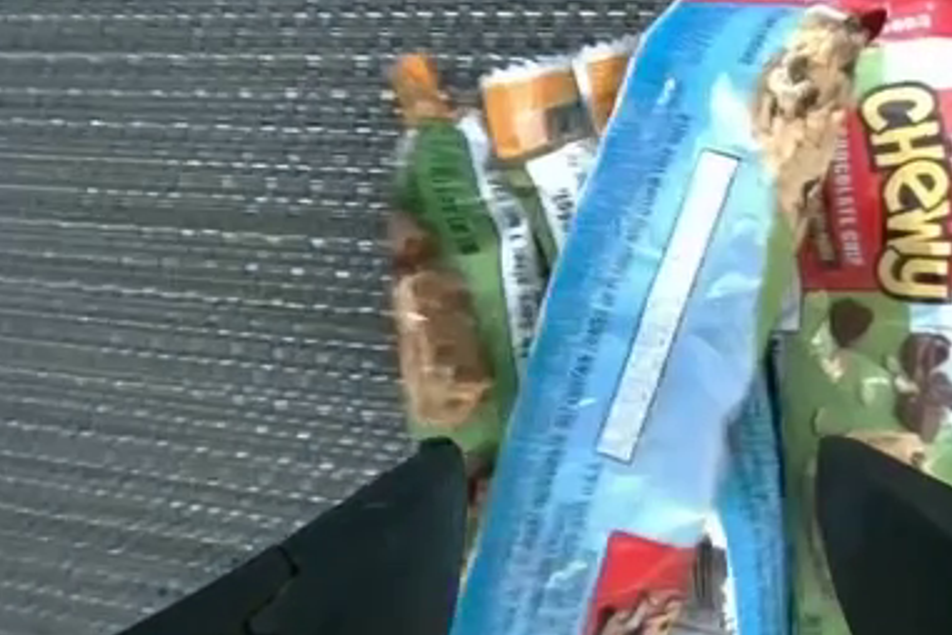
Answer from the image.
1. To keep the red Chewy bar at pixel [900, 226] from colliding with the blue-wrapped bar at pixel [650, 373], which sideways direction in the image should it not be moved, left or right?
Left
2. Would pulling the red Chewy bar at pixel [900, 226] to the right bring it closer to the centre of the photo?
No
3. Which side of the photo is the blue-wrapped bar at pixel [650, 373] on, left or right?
Right
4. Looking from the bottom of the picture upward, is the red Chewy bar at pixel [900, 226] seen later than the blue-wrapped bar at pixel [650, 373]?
Yes
